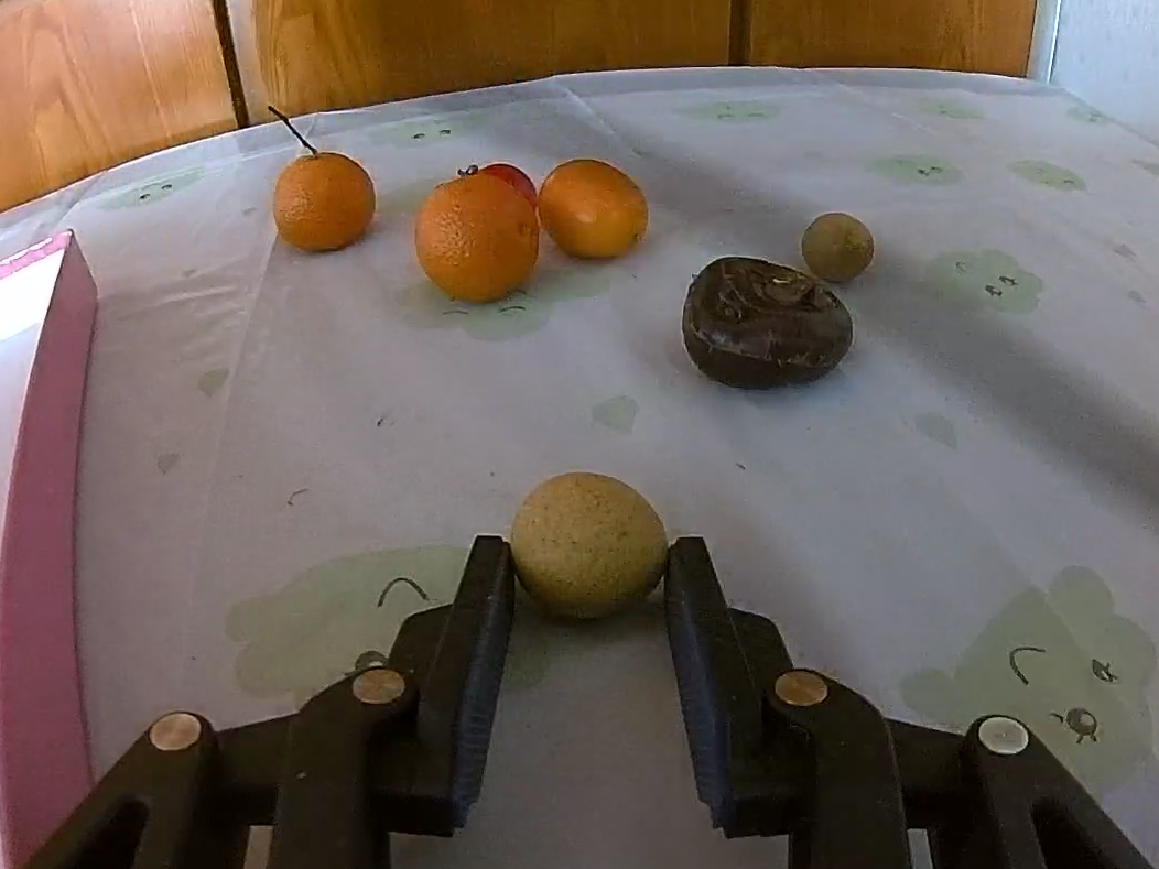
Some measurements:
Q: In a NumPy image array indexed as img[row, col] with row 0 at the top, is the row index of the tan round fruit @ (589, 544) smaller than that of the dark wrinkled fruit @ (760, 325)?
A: No.
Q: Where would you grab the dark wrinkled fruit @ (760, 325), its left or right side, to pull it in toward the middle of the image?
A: Left.
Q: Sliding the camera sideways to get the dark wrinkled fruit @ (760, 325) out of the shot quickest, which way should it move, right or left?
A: Left.
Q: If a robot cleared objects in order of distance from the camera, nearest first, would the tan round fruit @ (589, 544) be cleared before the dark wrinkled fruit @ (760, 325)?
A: Yes.
